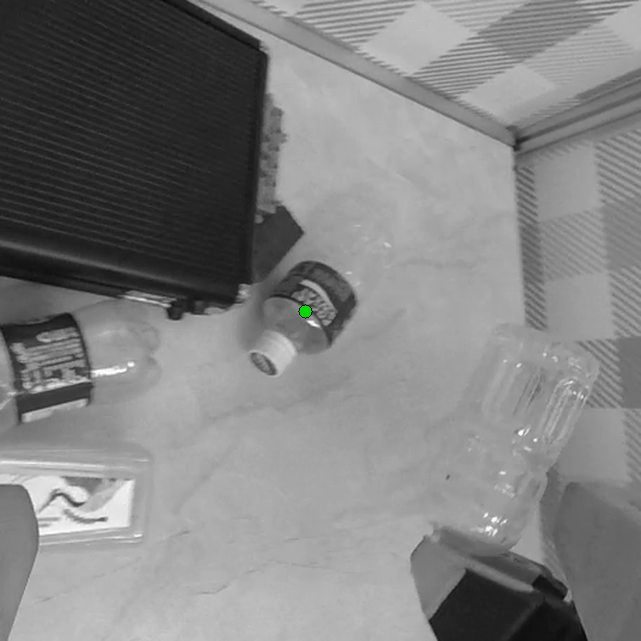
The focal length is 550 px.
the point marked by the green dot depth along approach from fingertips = 300 mm
